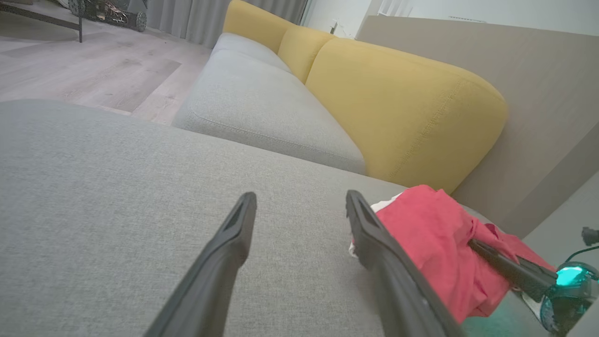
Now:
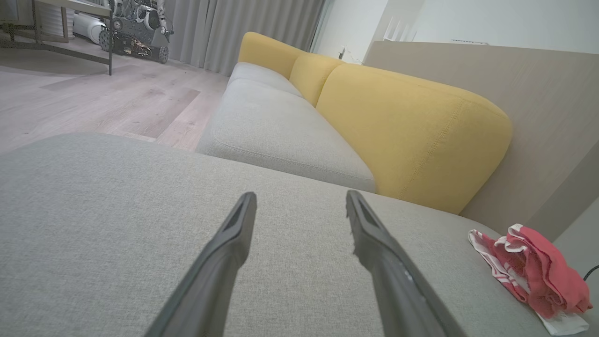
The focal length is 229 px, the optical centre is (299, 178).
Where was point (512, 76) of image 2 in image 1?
[510, 56]
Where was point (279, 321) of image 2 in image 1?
[257, 325]
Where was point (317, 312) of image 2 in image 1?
[302, 312]
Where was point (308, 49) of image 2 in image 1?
[298, 22]
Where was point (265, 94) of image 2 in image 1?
[251, 67]
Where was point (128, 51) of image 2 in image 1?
[101, 17]
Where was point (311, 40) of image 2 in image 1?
[302, 12]
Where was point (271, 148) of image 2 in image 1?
[255, 124]
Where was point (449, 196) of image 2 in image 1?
[439, 179]
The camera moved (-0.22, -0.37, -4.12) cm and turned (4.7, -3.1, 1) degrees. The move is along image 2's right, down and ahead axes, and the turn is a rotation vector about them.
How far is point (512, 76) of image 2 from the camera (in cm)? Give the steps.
In image 1: (510, 56)
Lens distortion: too large to triangulate
Depth by eye ~ 75.5 cm
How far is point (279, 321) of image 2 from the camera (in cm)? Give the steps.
In image 1: (257, 325)
Lens distortion: small
Corrected for the turn = (257, 325) rotated by (-4.7, 3.1, -1) degrees = (270, 352)
Shift in y = 352 - 321 = 31 px
Pixels from centre = 352 - 178 = 174 px
Depth = (focal length * move down - pixels from centre * move ahead) / shift = (229 * (-0.37) - 174 * (-4.12)) / 31 = (-84.73 - (-716.88)) / 31 = 632.15 / 31 = 20.4 cm
